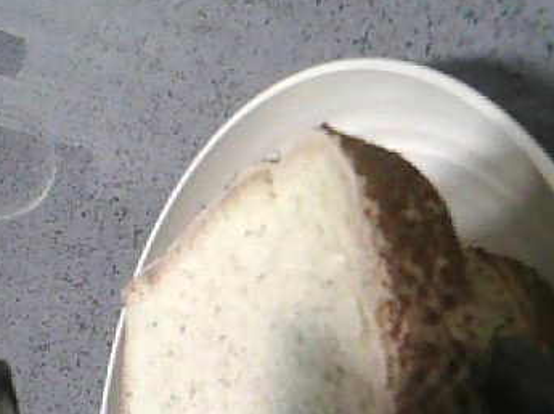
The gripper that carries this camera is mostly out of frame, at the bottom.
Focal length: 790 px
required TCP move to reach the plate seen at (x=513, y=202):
55 mm to the right, 9 mm up, 61 mm forward.
